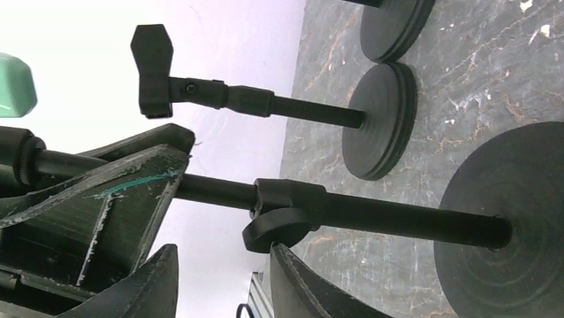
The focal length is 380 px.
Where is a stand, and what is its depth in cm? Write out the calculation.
Location: (377, 120)
Edges: (139, 82), (412, 126)
Apparent size = √((412 - 139)² + (126 - 82)²) = 277 px
Real size ≈ 22.9 cm
Distance = focal length × real size / apparent size = 380 × 22.9 / 277 = 31.4 cm
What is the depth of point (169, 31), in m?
0.730
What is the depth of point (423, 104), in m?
0.300
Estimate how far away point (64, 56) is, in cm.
71.5
